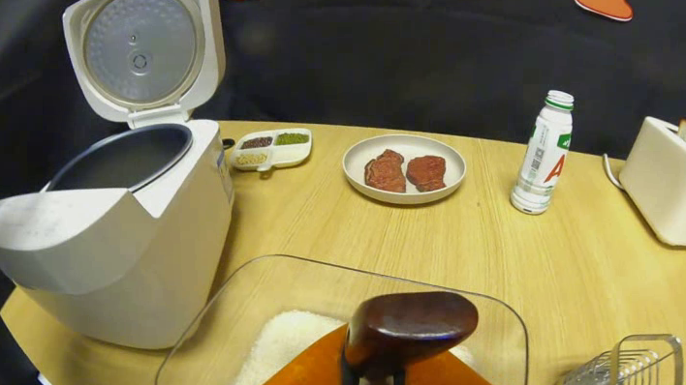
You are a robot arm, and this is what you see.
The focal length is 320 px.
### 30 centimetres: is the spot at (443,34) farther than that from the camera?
Yes.

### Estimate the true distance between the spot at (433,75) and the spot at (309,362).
Around 70.3 centimetres.

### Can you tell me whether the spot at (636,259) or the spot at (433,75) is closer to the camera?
The spot at (636,259).

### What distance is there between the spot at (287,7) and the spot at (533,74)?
Around 62.0 centimetres.

